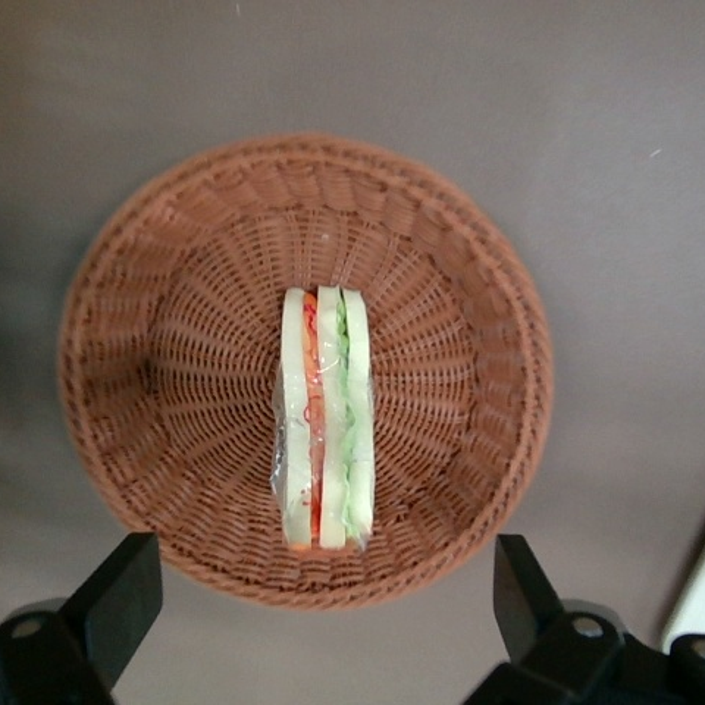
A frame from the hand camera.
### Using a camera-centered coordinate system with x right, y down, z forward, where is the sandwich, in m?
(-0.026, 0.031, 0.301)

